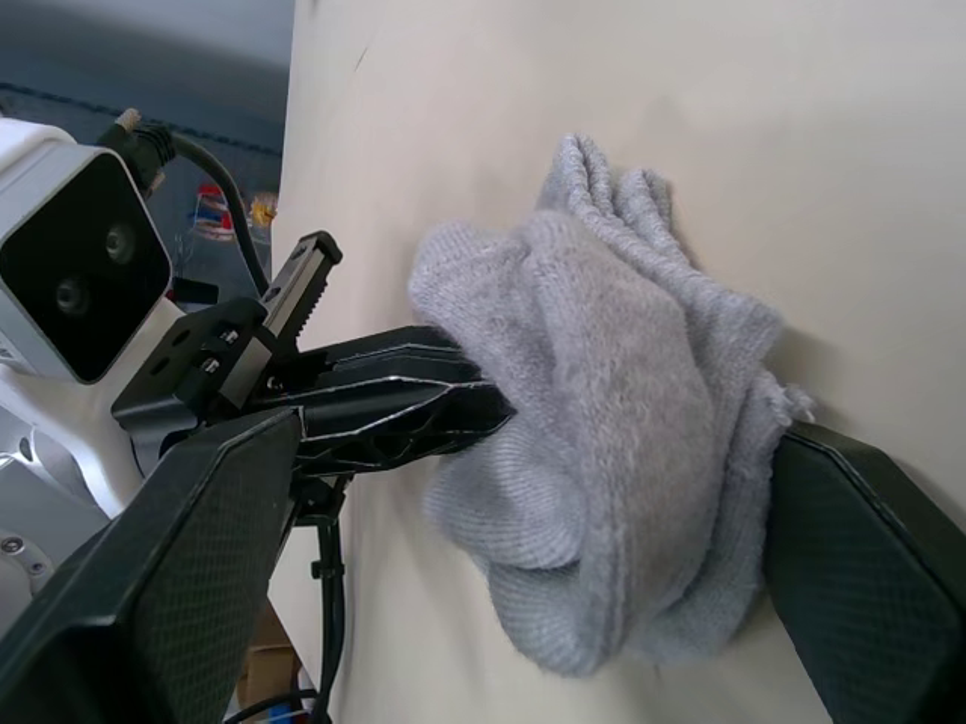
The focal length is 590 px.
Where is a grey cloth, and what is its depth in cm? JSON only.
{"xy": [609, 513], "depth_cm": 7.0}
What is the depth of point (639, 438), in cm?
7.2
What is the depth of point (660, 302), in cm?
8.3
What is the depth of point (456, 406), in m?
0.11
